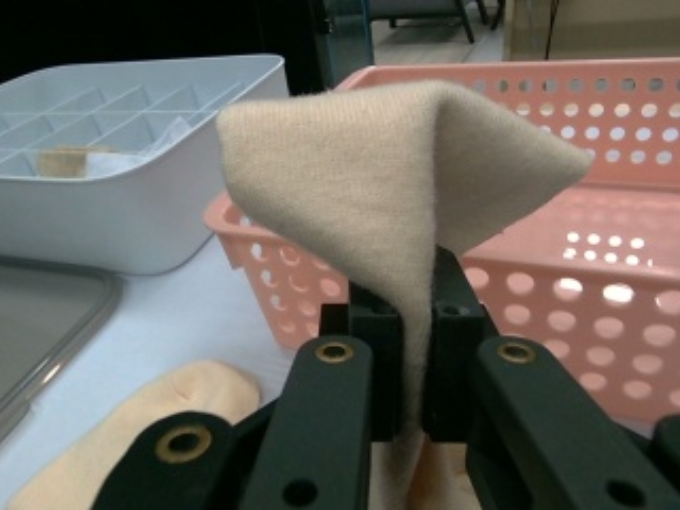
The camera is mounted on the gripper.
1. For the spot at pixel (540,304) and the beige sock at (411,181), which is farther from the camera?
That's the spot at pixel (540,304).
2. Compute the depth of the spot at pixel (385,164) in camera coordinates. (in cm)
Estimated at 7.9 cm.
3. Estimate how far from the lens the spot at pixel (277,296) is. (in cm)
21.6 cm.
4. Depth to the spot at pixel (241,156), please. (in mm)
Its depth is about 81 mm.
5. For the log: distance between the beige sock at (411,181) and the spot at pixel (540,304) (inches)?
About 4.0 in apart.
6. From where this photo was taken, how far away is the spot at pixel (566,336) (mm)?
I'd say 164 mm.
